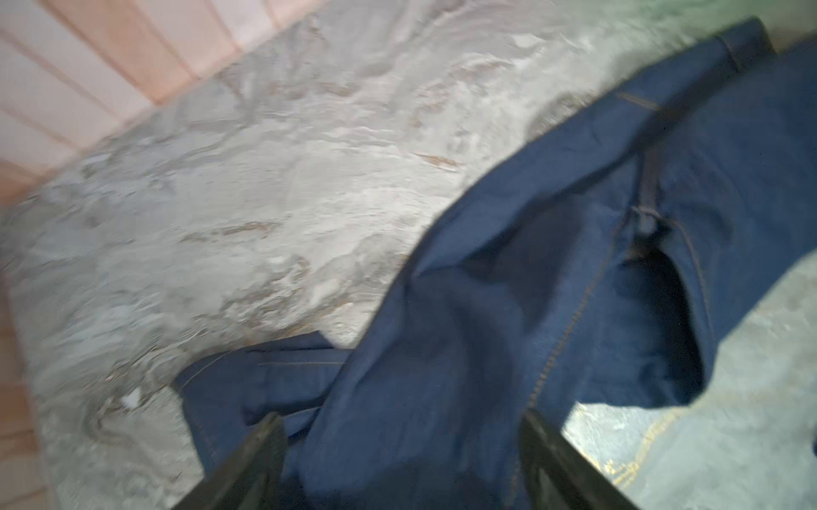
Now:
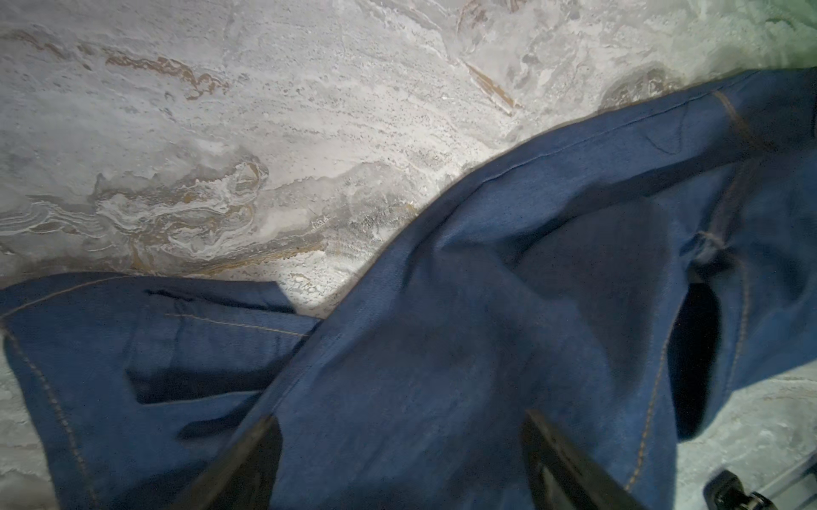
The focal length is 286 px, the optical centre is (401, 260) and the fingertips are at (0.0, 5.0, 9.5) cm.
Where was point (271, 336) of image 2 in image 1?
[322, 368]
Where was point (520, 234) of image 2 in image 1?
[478, 250]
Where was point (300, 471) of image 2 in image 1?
[350, 461]
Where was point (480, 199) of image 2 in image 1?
[440, 237]
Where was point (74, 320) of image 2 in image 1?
[212, 383]
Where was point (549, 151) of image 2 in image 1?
[487, 187]
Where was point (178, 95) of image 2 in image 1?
[257, 238]
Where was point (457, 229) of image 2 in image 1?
[427, 261]
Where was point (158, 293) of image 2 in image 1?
[252, 350]
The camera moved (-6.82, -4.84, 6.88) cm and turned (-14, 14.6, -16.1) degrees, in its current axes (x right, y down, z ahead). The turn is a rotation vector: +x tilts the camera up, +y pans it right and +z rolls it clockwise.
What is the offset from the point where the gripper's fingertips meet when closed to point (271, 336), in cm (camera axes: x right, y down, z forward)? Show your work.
Match in image 1: (322, 368)
Lens distortion: small
Without the rotation = (322, 368) rotated by (14, -14.6, 16.1) degrees = (223, 264)
Shift in y = 264 − 336 = -72 px
Pixels from centre = 264 − 260 = 4 px
Depth = (focal length × move down − pixels from centre × move ahead) / shift = (286 × (-4.84) − 4 × 6.88) / (-72) = (-1384.24 − 27.52) / (-72) = -1411.76 / (-72) = 19.6 cm
Right of the camera ≈ -8.9 cm
Down from the camera ≈ 4.9 cm
Offset = (right, down, depth) − fingertips = (-8.9, 4.9, 19.6) − (0.0, 5.0, 9.5) = (-8.9, -0.1, 10.1) cm
Would closing now pinch that exact spot? no
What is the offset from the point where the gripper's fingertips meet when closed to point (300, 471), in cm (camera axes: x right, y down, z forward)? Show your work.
Match in image 1: (350, 461)
Lens distortion: small
Without the rotation = (350, 461) rotated by (14, -14.6, 16.1) degrees = (237, 355)
Shift in y = 355 − 471 = -116 px
Pixels from centre = 355 − 260 = 95 px
Depth = (focal length × move down − pixels from centre × move ahead) / shift = (286 × (-4.84) − 95 × 6.88) / (-116) = (-1384.24 − 653.6) / (-116) = -2037.84 / (-116) = 17.6 cm
Right of the camera ≈ -6.2 cm
Down from the camera ≈ 12.2 cm
Offset = (right, down, depth) − fingertips = (-6.2, 12.2, 17.6) − (0.0, 5.0, 9.5) = (-6.2, 7.2, 8.1) cm
Would closing now pinch that exact spot? no
